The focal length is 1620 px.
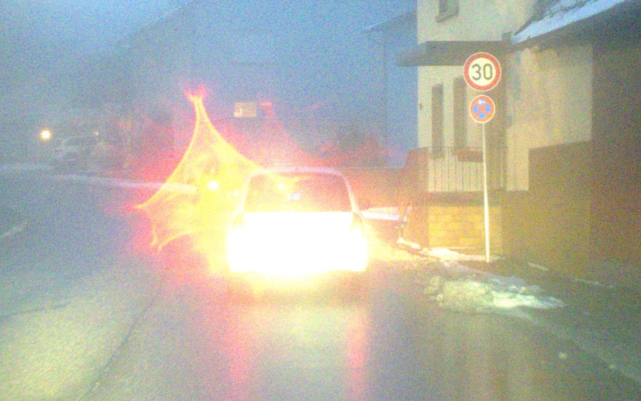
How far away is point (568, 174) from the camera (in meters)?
23.4

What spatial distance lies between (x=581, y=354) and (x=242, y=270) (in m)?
5.23

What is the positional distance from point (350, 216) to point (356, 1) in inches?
1956

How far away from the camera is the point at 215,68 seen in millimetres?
64850

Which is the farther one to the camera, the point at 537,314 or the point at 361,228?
the point at 361,228

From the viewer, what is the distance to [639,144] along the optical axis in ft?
65.4

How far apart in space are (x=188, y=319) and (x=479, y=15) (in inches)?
568

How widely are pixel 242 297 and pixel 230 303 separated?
139mm

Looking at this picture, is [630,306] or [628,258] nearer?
[630,306]

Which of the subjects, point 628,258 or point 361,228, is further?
point 628,258

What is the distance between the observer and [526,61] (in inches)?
966

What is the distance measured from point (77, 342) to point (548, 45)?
12.6m

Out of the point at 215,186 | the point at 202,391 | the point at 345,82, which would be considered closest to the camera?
the point at 202,391

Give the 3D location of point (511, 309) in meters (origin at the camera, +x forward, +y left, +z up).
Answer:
(16.24, -1.92, -1.08)

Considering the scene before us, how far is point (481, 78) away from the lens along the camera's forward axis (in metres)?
24.5

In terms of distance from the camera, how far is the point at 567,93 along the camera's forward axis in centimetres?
2354

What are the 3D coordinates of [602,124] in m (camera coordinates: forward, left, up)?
(21.82, -3.81, 1.02)

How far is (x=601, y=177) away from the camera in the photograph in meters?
21.7

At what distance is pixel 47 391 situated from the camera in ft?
35.1

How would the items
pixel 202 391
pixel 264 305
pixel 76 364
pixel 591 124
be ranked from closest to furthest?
pixel 202 391
pixel 76 364
pixel 264 305
pixel 591 124

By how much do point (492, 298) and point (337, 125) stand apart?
4148 cm

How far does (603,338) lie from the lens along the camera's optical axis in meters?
13.8

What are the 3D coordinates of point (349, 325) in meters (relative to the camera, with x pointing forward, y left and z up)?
(17.22, -0.31, -1.31)
